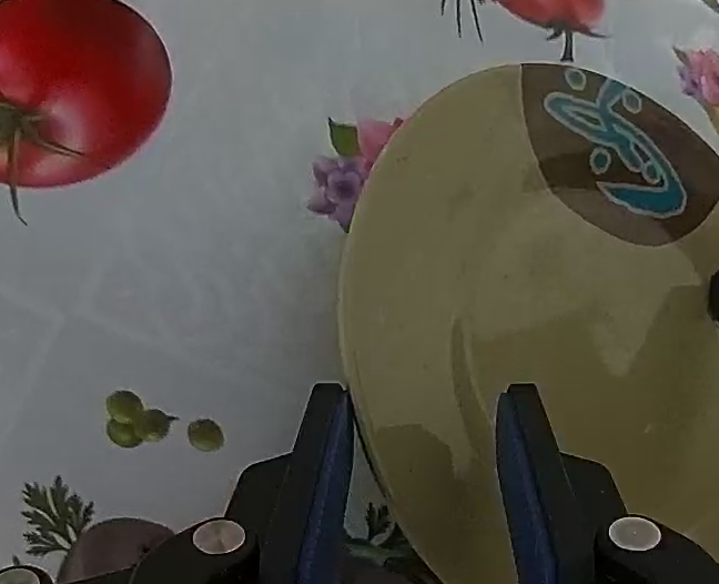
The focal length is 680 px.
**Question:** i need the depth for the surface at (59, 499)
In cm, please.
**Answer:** 12.9

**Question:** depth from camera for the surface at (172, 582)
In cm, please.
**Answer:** 7.3

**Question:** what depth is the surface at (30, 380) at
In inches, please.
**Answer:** 5.3

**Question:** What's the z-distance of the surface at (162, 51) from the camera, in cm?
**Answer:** 17.7

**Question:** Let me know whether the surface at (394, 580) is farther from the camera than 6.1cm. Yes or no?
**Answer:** Yes

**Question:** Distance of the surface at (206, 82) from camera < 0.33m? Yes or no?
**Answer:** Yes

